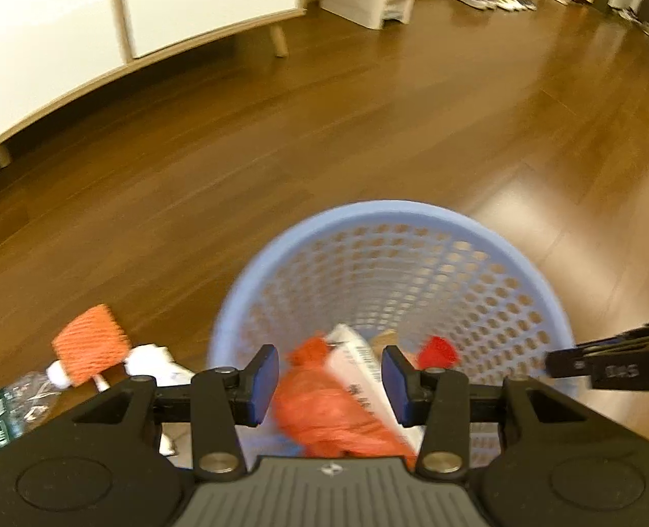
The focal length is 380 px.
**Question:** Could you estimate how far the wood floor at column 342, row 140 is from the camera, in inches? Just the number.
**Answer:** 25.1

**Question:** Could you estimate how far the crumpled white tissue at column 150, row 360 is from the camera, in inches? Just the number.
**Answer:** 14.8

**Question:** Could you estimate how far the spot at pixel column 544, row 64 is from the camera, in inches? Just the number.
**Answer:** 38.8

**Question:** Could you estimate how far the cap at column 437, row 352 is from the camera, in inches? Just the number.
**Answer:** 13.7

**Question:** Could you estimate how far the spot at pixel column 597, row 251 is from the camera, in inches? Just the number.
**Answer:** 22.3

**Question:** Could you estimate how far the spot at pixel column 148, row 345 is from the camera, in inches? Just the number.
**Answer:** 15.1

